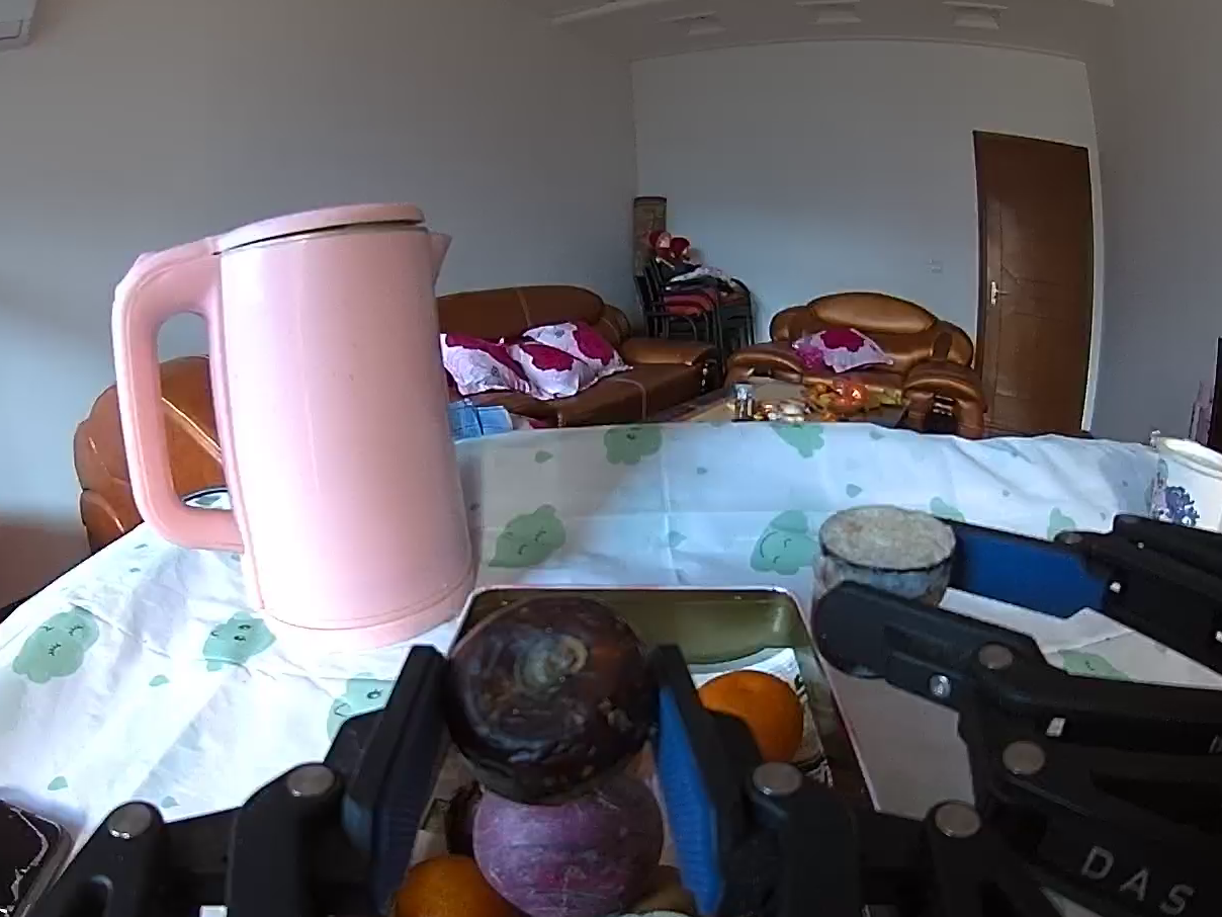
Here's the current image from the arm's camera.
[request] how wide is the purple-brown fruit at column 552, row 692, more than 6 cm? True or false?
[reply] false
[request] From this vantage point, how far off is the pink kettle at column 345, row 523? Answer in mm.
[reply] 305 mm
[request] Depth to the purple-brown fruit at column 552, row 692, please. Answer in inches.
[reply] 3.9 in
